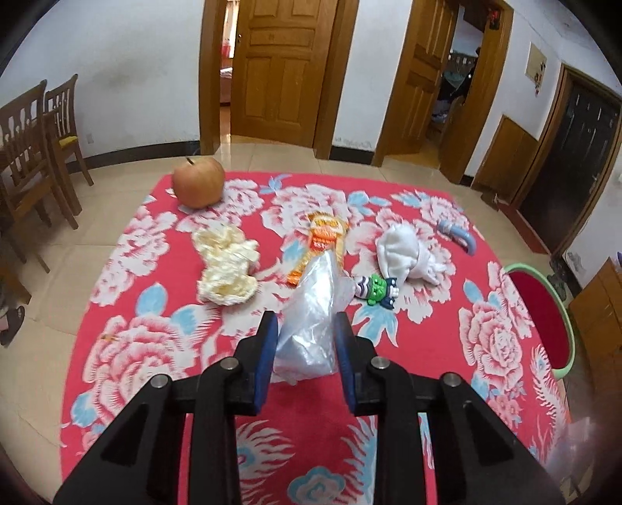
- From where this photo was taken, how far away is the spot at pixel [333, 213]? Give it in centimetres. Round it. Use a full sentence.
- In this image, the depth of the spot at pixel [333, 213] is roughly 31 centimetres.
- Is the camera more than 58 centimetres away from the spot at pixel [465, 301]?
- No.
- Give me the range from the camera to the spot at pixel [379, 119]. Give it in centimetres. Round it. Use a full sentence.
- The range from the camera to the spot at pixel [379, 119] is 151 centimetres.
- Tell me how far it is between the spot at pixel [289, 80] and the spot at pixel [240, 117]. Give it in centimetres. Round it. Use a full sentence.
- The distance separating the spot at pixel [289, 80] and the spot at pixel [240, 117] is roughly 56 centimetres.
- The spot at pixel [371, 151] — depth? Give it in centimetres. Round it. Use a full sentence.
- The estimated depth of the spot at pixel [371, 151] from the camera is 171 centimetres.
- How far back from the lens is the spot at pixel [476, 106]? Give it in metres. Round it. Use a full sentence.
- Looking through the camera, the spot at pixel [476, 106] is about 1.40 metres away.
